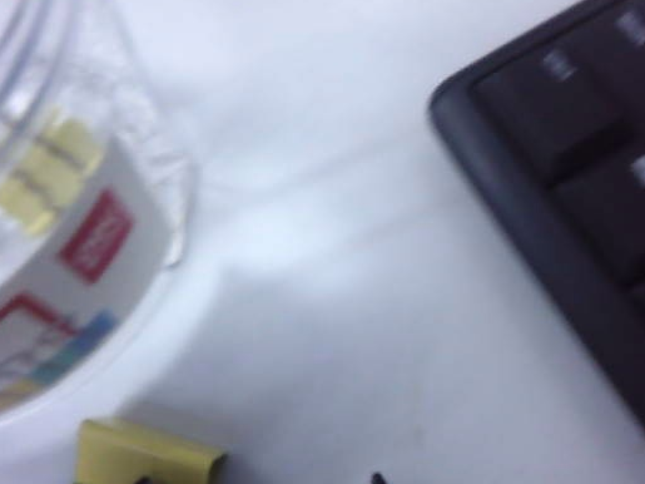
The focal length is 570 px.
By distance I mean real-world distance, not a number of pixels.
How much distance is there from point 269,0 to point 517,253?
0.315 ft

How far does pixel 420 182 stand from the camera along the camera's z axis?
0.13m

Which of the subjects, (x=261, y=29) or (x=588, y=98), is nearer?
(x=588, y=98)

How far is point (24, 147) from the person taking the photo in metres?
0.07

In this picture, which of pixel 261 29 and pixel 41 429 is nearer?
pixel 41 429

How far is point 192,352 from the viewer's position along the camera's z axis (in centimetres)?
11.8

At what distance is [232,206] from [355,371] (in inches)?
1.86

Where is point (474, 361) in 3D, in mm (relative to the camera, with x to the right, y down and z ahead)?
(31, 24, 116)

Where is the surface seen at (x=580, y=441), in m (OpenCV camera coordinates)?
(0.049, 0.038, 0.109)

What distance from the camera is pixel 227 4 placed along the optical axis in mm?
157

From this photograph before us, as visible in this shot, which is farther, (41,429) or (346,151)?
(346,151)

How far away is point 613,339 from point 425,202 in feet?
0.16

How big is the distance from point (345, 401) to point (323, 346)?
12 mm

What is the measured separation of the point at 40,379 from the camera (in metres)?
0.10

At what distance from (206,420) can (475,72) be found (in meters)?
0.09

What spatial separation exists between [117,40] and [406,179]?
8.6 centimetres

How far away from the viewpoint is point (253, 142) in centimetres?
13.9

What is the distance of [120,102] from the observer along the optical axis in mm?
145

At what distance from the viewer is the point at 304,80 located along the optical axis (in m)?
0.15

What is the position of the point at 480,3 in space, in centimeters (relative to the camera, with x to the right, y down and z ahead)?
(4.2, -6.3, 15.5)

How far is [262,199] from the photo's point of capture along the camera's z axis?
0.435 ft
